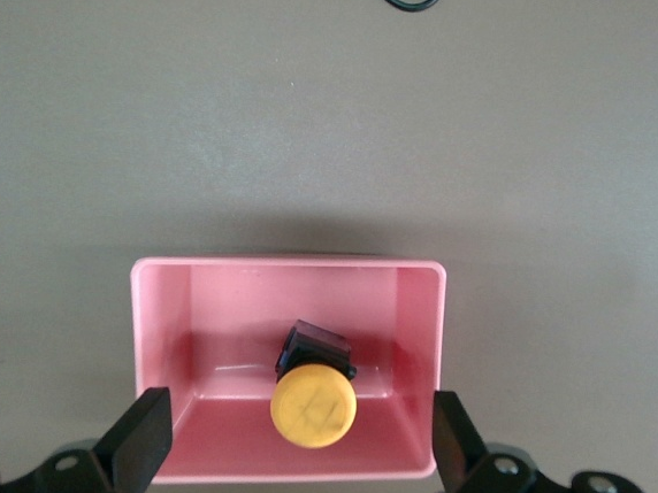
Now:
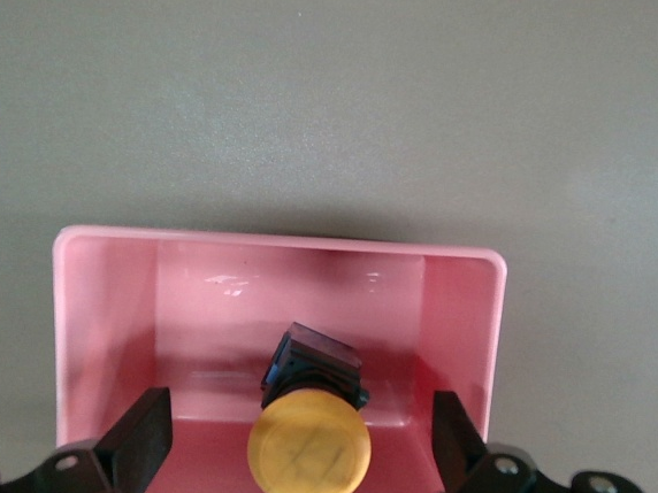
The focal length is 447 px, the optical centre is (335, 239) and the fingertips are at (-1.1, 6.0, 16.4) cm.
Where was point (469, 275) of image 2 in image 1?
[422, 280]
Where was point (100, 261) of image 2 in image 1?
[157, 281]
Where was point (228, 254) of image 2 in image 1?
[246, 271]
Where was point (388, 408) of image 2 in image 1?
[374, 383]
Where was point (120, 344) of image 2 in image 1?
[172, 339]
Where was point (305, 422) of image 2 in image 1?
[309, 386]
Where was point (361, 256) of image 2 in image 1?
[346, 268]
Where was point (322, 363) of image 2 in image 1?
[321, 348]
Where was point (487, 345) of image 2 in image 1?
[436, 330]
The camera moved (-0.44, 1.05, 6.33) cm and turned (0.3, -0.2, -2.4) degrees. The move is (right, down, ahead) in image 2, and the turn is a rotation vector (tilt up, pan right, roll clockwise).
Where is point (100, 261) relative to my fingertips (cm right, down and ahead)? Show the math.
Same point in image 1: (157, 281)
Lens distortion: small
Without the rotation = (157, 281) rotated by (-0.3, 0.2, 2.4) degrees = (157, 276)
Disparity in x = 157 - 100 = 57 px
Pixels from centre = 157 - 335 = -178 px
Depth = (focal length * move right - pixels from centre * move ahead) / disparity = (447 * (-0.44) - (-178) * 6.33) / 57 = (-196.68 - (-1126.74)) / 57 = 930.06 / 57 = 16.3 cm
Right of the camera = (x - centre x) * depth / focal length = (100 - 335) * 16.3 / 447 = -8.6 cm
Down from the camera = (y - centre y) * depth / focal length = (261 - 239) * 16.3 / 447 = 0.8 cm
Offset = (right, down, depth) - fingertips = (-8.6, 0.8, 16.3) - (-1.1, 6.0, 16.4) = (-7.5, -5.2, -0.1) cm
Between the fingers? no
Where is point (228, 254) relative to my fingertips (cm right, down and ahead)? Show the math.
Same point in image 1: (246, 271)
Lens distortion: small
Without the rotation = (246, 271) rotated by (-0.3, 0.2, 2.4) degrees = (246, 270)
Disparity in x = 246 - 228 = 18 px
Pixels from centre = 246 - 335 = -89 px
Depth = (focal length * move right - pixels from centre * move ahead) / disparity = (447 * (-0.44) - (-89) * 6.33) / 18 = (-196.68 - (-563.37)) / 18 = 366.69 / 18 = 20.4 cm
Right of the camera = (x - centre x) * depth / focal length = (228 - 335) * 20.4 / 447 = -4.9 cm
Down from the camera = (y - centre y) * depth / focal length = (254 - 239) * 20.4 / 447 = 0.7 cm
Offset = (right, down, depth) - fingertips = (-4.9, 0.7, 20.4) - (-1.1, 6.0, 16.4) = (-3.8, -5.3, 4.0) cm
Between the fingers? no
